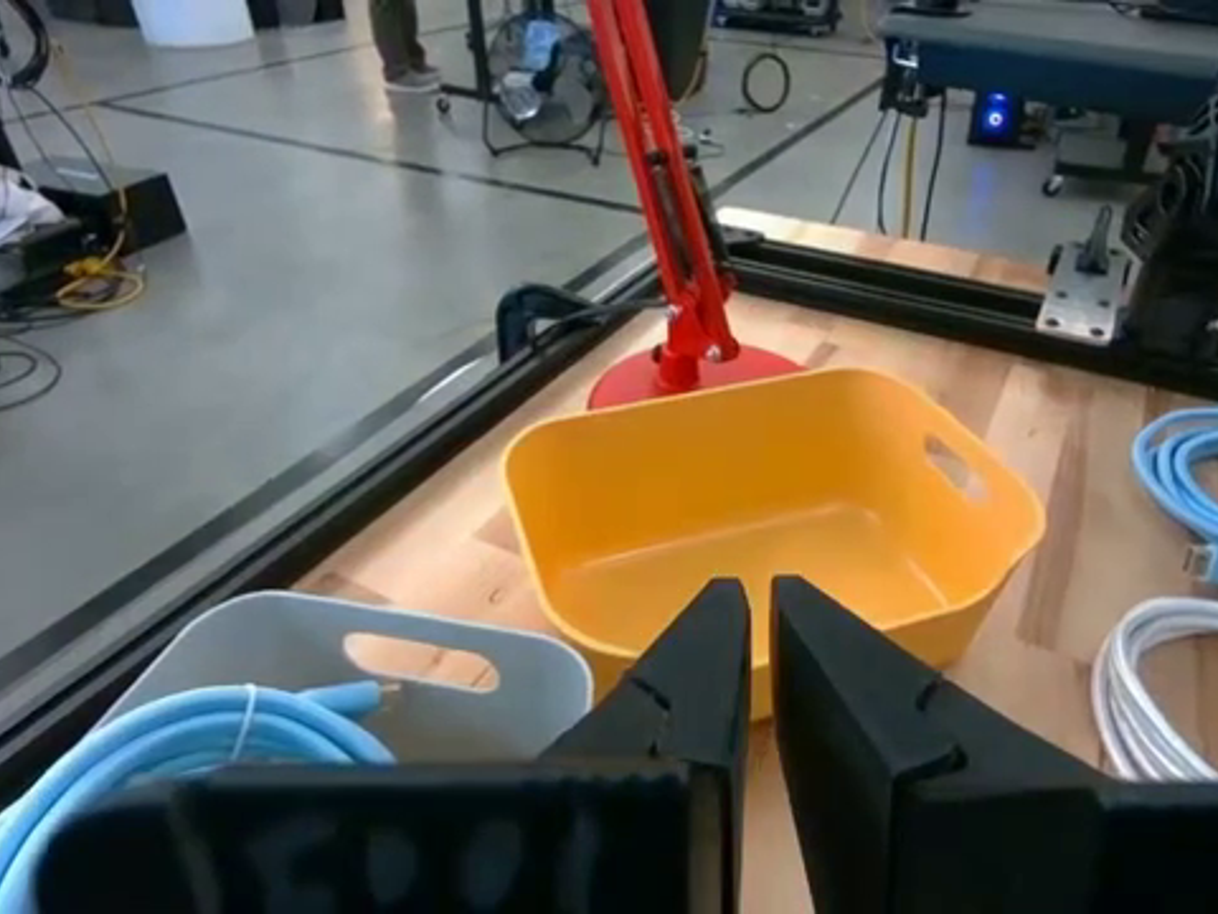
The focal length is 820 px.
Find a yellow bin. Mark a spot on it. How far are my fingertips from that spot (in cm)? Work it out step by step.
Where the fingertips would meet: at (761, 607), depth ≈ 11.0 cm
Yellow bin: at (881, 458), depth ≈ 43.2 cm
Forward = object depth - fingertip depth = 43.2 - 11.0 = 32.2 cm
Right of the fingertips ≈ 9.3 cm
Down from the fingertips ≈ -2.2 cm
Straight-line distance = sqrt(forward^2 + right^2 + down^2) = sqrt(32.2^2 + 9.3^2 + (-2.2)^2) = 33.6 cm
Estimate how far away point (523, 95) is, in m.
3.592
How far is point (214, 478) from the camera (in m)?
1.925
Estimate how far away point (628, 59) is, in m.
0.432
